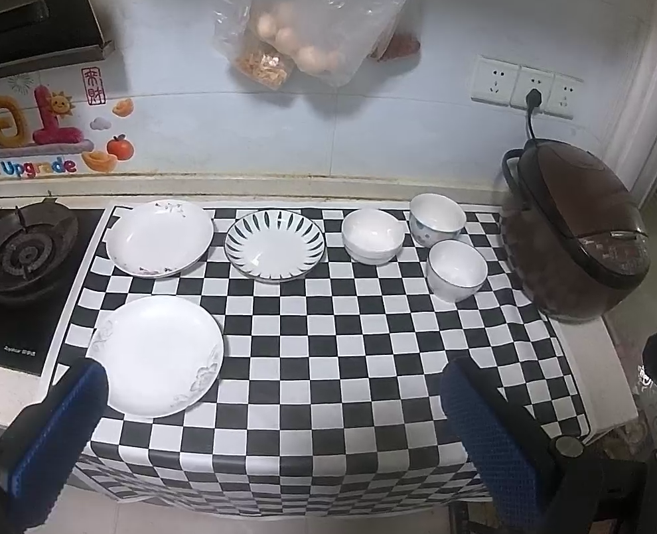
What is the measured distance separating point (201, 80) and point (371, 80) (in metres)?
0.27

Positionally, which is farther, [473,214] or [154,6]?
[473,214]

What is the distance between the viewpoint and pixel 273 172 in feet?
2.29

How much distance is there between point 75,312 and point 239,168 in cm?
37.4

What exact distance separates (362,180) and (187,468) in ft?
1.80

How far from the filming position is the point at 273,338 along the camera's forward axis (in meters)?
0.54

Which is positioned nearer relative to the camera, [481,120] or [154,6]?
[154,6]

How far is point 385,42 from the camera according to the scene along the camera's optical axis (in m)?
0.50

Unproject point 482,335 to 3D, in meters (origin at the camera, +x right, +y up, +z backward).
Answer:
(0.233, -0.105, -0.573)

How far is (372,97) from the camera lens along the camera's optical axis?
59.7cm

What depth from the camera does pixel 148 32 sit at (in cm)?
47.5

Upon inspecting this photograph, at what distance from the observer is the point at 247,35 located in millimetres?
458

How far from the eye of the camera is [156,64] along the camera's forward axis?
518 millimetres

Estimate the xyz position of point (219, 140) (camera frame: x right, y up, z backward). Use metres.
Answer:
(-0.182, 0.213, -0.638)

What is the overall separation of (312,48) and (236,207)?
13.58 inches

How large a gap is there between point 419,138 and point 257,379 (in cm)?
47.0

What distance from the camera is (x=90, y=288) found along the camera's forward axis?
1.807 feet

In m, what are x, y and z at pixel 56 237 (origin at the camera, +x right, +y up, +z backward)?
(-0.478, 0.046, -0.593)

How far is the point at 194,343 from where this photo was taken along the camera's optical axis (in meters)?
0.51

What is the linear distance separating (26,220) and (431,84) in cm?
75.9

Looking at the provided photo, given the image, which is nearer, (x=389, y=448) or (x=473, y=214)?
(x=389, y=448)
